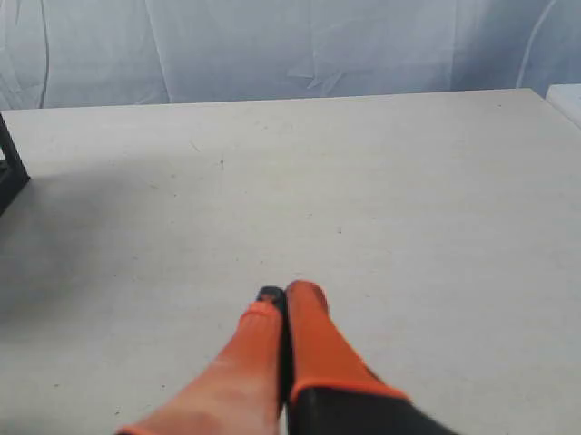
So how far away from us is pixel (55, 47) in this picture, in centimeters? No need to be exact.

That's 72 centimeters.

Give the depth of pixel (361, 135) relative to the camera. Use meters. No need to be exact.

That's 0.56 meters.

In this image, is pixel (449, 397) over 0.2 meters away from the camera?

yep

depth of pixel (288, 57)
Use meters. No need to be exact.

Close to 0.71 meters.

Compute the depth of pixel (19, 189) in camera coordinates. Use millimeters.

Close to 491 millimeters.

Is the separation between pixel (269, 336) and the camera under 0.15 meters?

yep

